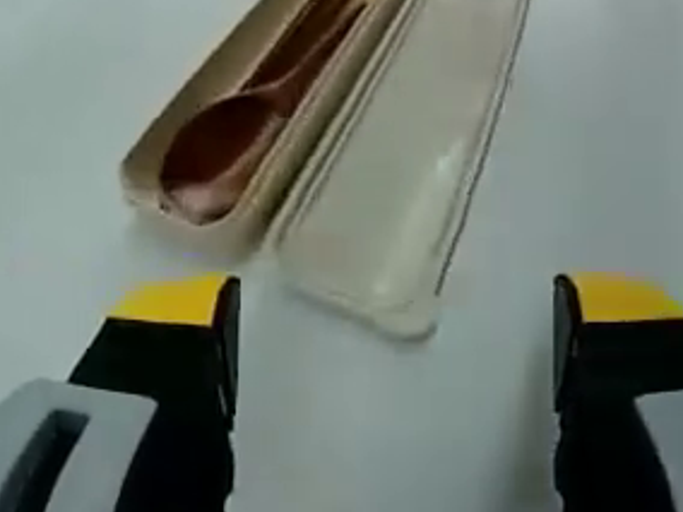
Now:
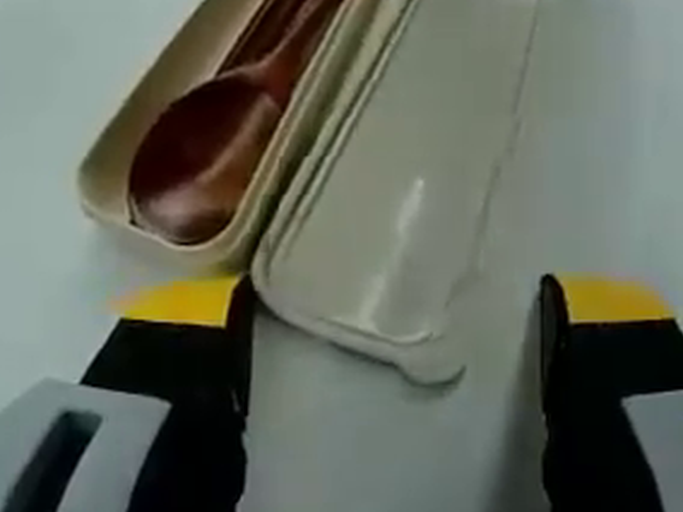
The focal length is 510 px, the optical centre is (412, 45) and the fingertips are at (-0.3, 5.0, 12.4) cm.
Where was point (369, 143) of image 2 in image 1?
[364, 146]
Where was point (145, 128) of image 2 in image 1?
[175, 131]
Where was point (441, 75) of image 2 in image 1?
[429, 91]
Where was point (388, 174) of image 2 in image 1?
[379, 172]
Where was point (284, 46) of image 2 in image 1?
[297, 71]
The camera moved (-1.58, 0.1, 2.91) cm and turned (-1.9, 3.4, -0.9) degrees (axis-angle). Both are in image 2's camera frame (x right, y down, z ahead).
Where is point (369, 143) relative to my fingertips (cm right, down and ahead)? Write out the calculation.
Match in image 1: (364, 146)
Lens distortion: small
With the camera's turn undone = (364, 146) rotated by (1.9, -3.4, 0.9) degrees = (332, 128)
Disparity in x = 332 - 369 = -37 px
Pixels from centre = 332 - 412 = -80 px
Depth = (focal length * move right - pixels from centre * move ahead) / disparity = (510 * (-1.58) - (-80) * 2.91) / (-37) = (-805.8 - (-232.8)) / (-37) = -573 / (-37) = 15.5 cm
Right of the camera = (x - centre x) * depth / focal length = (369 - 412) * 15.5 / 510 = -1.3 cm
Down from the camera = (y - centre y) * depth / focal length = (143 - 45) * 15.5 / 510 = 3.0 cm
Offset = (right, down, depth) - fingertips = (-1.3, 3.0, 15.5) - (-0.3, 5.0, 12.4) = (-1.0, -2.0, 3.1) cm
If I closed now, would that point be between the fingertips? no
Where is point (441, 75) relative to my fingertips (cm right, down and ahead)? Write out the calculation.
Match in image 1: (429, 91)
Lens distortion: small
With the camera's turn undone = (429, 91) rotated by (1.9, -3.4, 0.9) degrees = (398, 74)
Disparity in x = 398 - 441 = -43 px
Pixels from centre = 398 - 412 = -14 px
Depth = (focal length * move right - pixels from centre * move ahead) / disparity = (510 * (-1.58) - (-14) * 2.91) / (-43) = (-805.8 - (-40.74)) / (-43) = -765.06 / (-43) = 17.8 cm
Right of the camera = (x - centre x) * depth / focal length = (441 - 412) * 17.8 / 510 = 1.0 cm
Down from the camera = (y - centre y) * depth / focal length = (75 - 45) * 17.8 / 510 = 1.0 cm
Offset = (right, down, depth) - fingertips = (1.0, 1.0, 17.8) - (-0.3, 5.0, 12.4) = (1.3, -4.0, 5.4) cm
If I closed now, would that point be between the fingertips? no
